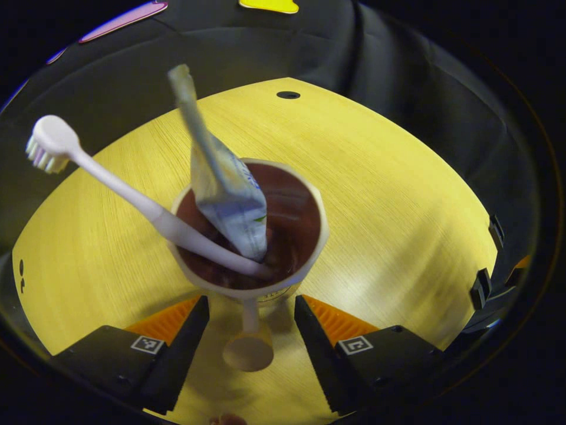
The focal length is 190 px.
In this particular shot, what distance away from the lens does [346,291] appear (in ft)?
0.55

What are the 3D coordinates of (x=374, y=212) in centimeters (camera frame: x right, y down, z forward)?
(11.5, -0.1, 21.6)

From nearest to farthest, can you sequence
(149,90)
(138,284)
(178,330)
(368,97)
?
(178,330) → (138,284) → (149,90) → (368,97)

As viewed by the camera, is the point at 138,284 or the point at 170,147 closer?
the point at 138,284

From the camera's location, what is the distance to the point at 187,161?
0.23 metres

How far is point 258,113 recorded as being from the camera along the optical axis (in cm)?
30.8

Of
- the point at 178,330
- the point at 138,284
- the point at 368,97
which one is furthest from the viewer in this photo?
the point at 368,97

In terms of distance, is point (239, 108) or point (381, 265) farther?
point (239, 108)

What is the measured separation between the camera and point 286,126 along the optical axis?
288 millimetres

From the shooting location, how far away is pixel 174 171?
22.5 centimetres

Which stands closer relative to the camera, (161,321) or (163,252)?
(161,321)

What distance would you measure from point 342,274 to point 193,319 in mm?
144

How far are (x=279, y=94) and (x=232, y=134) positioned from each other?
0.21m

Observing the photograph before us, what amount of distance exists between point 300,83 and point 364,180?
1.327 feet

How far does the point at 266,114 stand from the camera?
30.7 cm

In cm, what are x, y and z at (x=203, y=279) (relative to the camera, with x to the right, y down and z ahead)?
(-3.6, 3.6, 7.7)

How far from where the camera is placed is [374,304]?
6.36 inches

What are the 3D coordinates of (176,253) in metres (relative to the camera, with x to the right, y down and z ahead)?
(-0.050, 0.022, 0.077)

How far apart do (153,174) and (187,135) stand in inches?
4.03

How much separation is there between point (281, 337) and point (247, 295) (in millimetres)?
113

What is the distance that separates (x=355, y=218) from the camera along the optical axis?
0.21 meters

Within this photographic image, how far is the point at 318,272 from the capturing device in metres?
0.18

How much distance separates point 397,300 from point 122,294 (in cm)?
31.4
